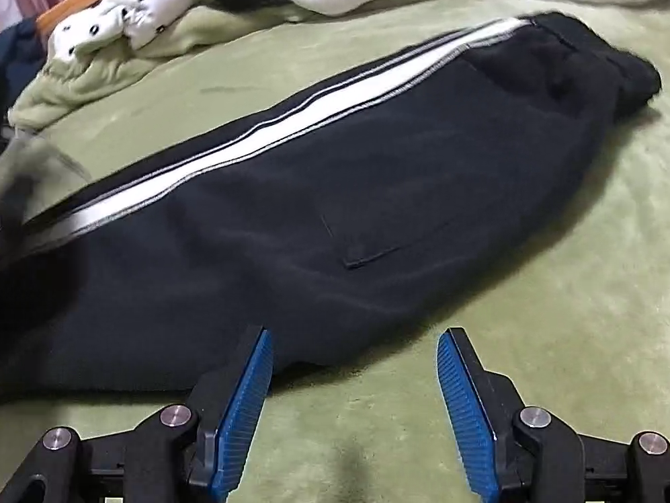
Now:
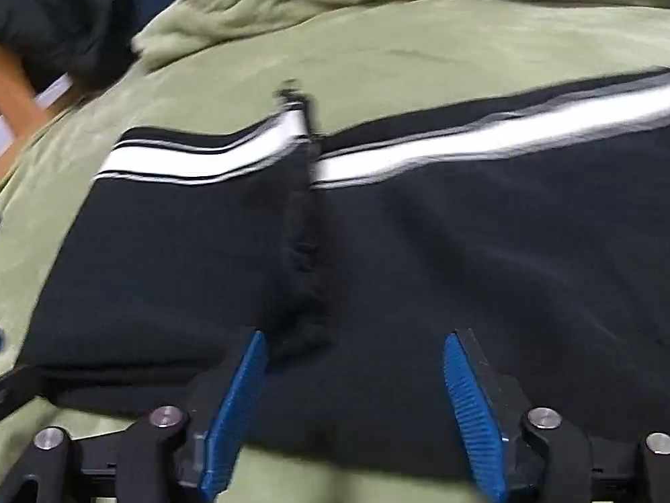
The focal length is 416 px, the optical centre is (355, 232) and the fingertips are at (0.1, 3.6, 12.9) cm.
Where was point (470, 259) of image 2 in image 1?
[220, 249]
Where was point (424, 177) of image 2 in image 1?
[192, 189]
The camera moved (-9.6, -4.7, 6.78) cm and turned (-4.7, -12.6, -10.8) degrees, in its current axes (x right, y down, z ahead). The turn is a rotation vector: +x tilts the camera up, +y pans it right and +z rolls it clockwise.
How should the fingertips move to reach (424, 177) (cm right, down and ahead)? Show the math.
Match in image 1: (192, 189)
Lens distortion: too large to triangulate
Depth by eye ≈ 27.3 cm
Right of the camera = (x - centre x) × depth / focal length = (424 - 355) × 27.3 / 416 = 4.5 cm
Down from the camera = (y - centre y) × depth / focal length = (177 - 232) × 27.3 / 416 = -3.6 cm
Offset = (right, down, depth) - fingertips = (4.5, -3.6, 27.3) - (0.1, 3.6, 12.9) = (4.4, -7.2, 14.4) cm
Would the fingertips close on that exact spot? no
